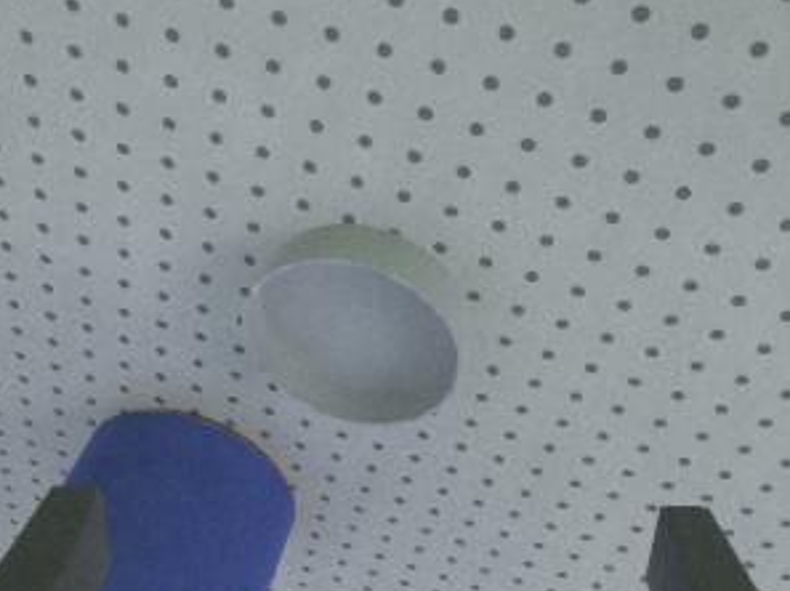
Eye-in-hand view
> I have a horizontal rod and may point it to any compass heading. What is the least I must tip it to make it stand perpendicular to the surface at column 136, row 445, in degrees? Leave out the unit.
0
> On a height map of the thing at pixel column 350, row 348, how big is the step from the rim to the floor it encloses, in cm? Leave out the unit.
1.1
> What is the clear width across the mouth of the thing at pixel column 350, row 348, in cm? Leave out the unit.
5.6
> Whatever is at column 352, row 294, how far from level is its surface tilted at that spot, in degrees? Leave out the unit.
0
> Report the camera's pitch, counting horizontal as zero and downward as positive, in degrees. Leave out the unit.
47
